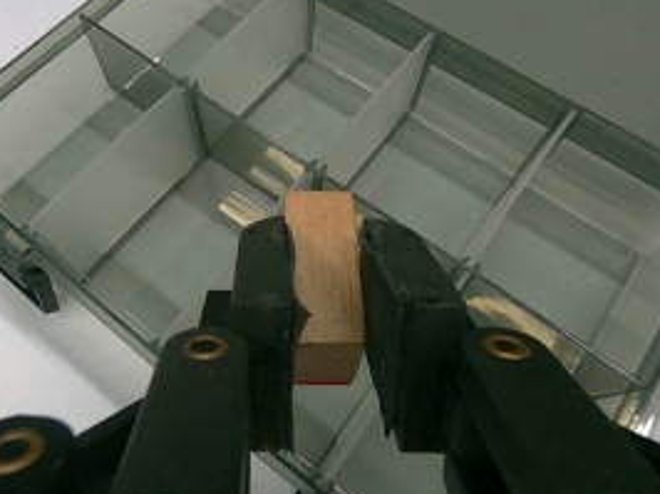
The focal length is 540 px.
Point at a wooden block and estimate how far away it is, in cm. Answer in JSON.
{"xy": [323, 269], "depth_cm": 9.0}
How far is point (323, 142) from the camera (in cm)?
20.0
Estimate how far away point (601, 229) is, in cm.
18.4
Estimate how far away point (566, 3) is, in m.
0.224
